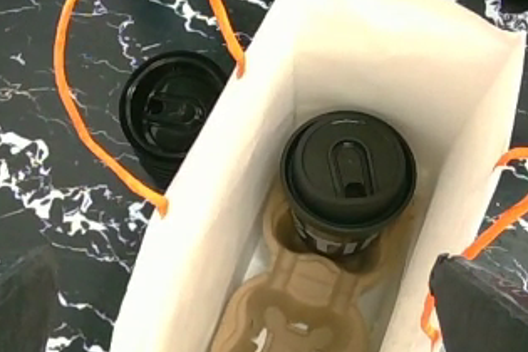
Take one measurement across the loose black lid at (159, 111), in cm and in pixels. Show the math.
Actual span ≈ 8.8 cm
Endpoints: (136, 152), (195, 53)
Apparent span = sqrt((195 - 136)^2 + (152 - 53)^2) = 115 px
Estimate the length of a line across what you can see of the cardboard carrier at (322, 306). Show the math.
Actual span ≈ 10.0 cm
Endpoints: (247, 278), (374, 326)
Apparent span = sqrt((374 - 247)^2 + (326 - 278)^2) = 136 px
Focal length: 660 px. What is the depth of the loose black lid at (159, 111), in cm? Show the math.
Depth = focal length * actual span / apparent span = 660 * 8.8 / 115 = 50.5 cm
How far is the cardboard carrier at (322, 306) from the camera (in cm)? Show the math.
Depth = focal length * actual span / apparent span = 660 * 10.0 / 136 = 48.5 cm
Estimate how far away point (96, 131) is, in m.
0.585
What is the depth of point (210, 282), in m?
0.396
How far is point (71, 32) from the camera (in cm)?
61.9
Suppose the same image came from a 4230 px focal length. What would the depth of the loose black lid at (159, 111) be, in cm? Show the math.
Depth = focal length * actual span / apparent span = 4230 * 8.8 / 115 = 323.7 cm
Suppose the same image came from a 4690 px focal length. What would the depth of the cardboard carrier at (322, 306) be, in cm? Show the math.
Depth = focal length * actual span / apparent span = 4690 * 10.0 / 136 = 344.9 cm
